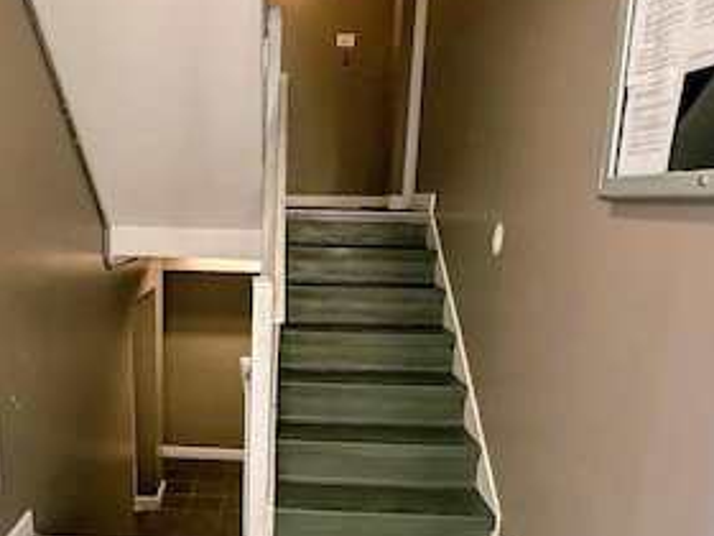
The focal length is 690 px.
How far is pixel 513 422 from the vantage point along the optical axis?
2614 mm

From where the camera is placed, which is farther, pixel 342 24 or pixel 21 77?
pixel 342 24

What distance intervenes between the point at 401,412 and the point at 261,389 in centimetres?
83

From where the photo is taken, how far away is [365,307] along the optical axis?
364 cm

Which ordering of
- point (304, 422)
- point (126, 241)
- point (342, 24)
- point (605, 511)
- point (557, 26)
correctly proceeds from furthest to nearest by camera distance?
point (342, 24)
point (126, 241)
point (304, 422)
point (557, 26)
point (605, 511)

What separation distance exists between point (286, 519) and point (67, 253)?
154 cm

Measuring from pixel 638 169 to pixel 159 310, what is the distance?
5044 mm

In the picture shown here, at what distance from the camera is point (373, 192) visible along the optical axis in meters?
6.08

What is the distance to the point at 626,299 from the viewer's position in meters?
1.83

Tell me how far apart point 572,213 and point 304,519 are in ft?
4.83

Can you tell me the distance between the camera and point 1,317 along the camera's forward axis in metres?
2.25

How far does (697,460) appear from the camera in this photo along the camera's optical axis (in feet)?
4.97

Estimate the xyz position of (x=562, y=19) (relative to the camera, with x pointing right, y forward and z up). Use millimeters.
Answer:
(604, 2366, 757)

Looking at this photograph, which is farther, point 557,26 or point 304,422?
point 304,422

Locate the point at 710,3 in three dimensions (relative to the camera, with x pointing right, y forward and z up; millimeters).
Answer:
(667, 1545, 504)

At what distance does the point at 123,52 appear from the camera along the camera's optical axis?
2.72m

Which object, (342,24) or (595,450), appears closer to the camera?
(595,450)

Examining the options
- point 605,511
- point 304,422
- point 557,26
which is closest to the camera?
point 605,511

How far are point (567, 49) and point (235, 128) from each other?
55.6 inches

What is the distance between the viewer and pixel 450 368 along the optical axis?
3.44m

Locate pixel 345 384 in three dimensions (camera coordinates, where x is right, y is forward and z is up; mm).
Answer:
(-76, 3173, -548)

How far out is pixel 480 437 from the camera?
9.73 ft

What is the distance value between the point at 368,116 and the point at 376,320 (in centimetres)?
290
